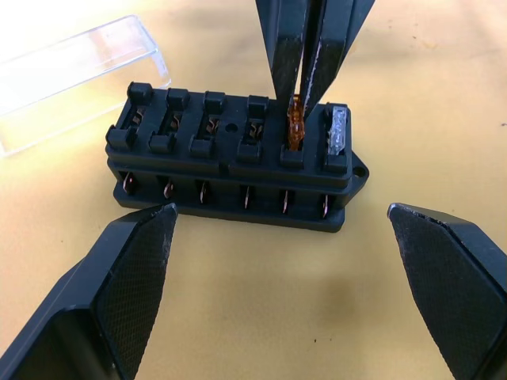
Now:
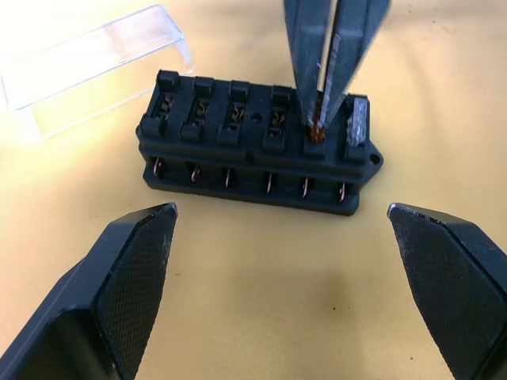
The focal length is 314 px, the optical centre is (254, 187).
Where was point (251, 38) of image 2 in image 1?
[229, 52]
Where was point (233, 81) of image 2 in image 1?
[207, 92]
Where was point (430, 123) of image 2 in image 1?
[415, 137]
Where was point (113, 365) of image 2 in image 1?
on the gripper
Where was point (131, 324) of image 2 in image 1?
on the gripper
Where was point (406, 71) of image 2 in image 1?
[388, 85]
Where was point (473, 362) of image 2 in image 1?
on the gripper
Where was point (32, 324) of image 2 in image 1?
on the gripper
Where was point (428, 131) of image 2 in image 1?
[413, 146]
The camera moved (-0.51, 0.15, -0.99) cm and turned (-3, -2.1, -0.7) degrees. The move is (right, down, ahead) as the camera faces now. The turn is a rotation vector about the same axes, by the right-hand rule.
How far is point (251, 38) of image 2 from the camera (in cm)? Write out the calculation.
In image 1: (229, 52)
Lens distortion: small
With the camera's turn undone = (229, 52) rotated by (3, 2.1, 0.7) degrees = (242, 32)
Disparity in x = 242 - 251 = -9 px, too small to triangulate
Depth by eye ≈ 18.3 cm
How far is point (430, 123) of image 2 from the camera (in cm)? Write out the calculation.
In image 1: (415, 137)
Lens distortion: small
With the camera's turn undone = (415, 137) rotated by (3, 2.1, 0.7) degrees = (432, 121)
Disparity in x = 432 - 430 = 2 px, too small to triangulate
Depth by eye ≈ 15.0 cm
